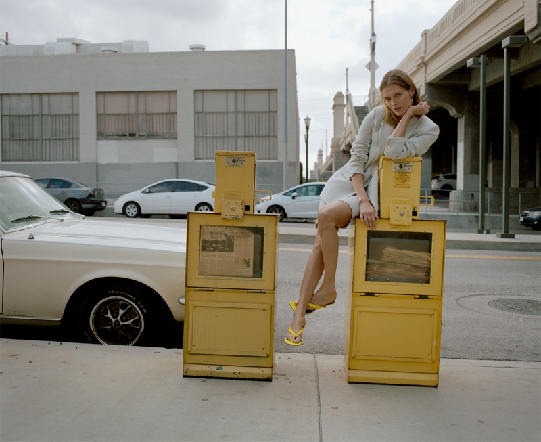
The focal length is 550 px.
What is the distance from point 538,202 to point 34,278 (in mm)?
21124

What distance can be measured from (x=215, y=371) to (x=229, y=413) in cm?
53

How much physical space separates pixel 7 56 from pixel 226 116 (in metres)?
13.2

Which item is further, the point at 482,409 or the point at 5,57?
the point at 5,57

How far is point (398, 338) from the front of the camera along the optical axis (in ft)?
12.1

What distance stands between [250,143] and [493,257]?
20.9 m

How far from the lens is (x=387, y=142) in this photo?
3723 millimetres

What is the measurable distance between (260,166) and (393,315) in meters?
26.7

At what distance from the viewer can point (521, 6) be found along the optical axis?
14.1m

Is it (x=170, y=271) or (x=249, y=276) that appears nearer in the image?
(x=249, y=276)

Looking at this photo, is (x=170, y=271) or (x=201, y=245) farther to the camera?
(x=170, y=271)

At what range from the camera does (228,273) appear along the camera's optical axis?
3746 mm

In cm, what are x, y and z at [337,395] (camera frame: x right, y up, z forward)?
(43, -113, 358)

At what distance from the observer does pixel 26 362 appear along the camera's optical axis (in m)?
4.07

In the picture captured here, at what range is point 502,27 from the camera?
15406mm

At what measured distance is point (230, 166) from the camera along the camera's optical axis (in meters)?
3.78

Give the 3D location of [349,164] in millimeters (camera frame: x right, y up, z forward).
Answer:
(563, 398, 3926)

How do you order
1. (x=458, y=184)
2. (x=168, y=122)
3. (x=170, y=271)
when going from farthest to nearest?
(x=168, y=122)
(x=458, y=184)
(x=170, y=271)

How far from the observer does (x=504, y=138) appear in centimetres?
1460

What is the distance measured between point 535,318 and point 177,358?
168 inches

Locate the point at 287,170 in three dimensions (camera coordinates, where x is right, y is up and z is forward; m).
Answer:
(0.87, 2.66, 29.06)

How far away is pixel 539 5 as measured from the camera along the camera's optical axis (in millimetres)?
13062

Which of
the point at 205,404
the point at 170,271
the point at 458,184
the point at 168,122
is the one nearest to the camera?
the point at 205,404
